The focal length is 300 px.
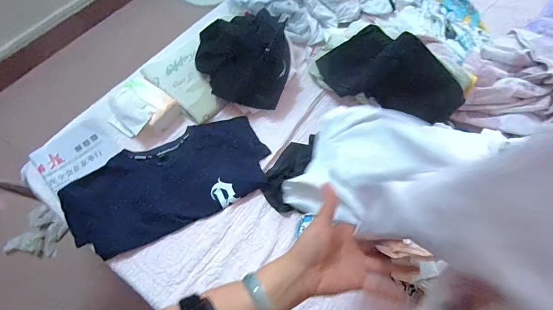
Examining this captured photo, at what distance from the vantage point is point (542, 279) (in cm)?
14.5

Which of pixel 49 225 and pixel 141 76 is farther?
pixel 49 225

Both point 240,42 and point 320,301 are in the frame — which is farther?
point 240,42

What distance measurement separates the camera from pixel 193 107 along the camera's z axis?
778 mm

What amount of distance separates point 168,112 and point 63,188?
0.283m

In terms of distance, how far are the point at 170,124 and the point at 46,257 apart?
2.646ft

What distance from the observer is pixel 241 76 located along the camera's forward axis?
79.9cm

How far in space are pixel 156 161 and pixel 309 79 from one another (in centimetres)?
46.7

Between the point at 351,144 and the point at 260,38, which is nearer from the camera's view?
the point at 351,144

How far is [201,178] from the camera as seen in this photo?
2.366ft

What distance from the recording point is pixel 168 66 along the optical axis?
0.821 metres

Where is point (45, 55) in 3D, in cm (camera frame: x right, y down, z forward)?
(-107.4, -46.4, 144.2)

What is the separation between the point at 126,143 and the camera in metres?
0.739

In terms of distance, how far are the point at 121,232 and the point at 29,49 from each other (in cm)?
118.9

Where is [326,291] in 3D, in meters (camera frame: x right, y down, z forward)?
(0.054, 0.145, 0.321)

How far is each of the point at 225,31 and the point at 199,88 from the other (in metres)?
0.168

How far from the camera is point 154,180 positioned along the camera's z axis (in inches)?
28.43

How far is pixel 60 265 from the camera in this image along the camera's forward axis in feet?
3.707

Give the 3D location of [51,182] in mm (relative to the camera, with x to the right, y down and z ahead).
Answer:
(-508, 63, 701)

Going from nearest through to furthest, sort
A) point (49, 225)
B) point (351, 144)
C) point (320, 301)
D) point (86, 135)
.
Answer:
point (351, 144)
point (320, 301)
point (86, 135)
point (49, 225)

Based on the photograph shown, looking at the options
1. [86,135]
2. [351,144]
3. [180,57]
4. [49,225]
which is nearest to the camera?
[351,144]

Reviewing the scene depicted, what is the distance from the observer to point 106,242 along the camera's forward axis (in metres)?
0.670

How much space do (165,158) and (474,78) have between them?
0.794m
